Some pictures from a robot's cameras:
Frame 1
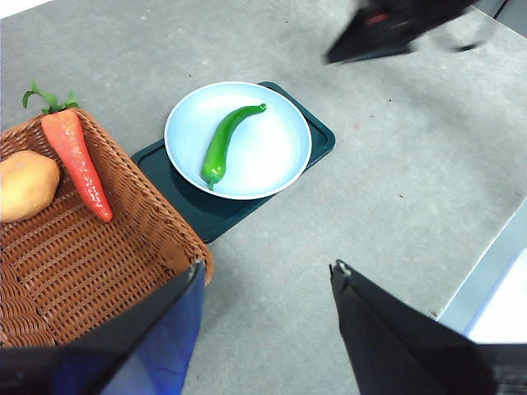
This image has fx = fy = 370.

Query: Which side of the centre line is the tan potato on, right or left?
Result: left
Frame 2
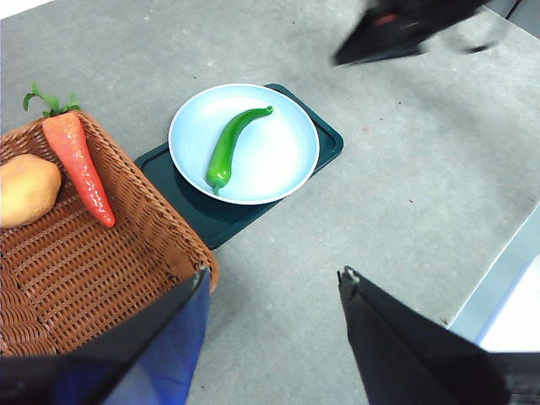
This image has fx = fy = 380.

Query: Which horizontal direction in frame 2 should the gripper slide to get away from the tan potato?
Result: right
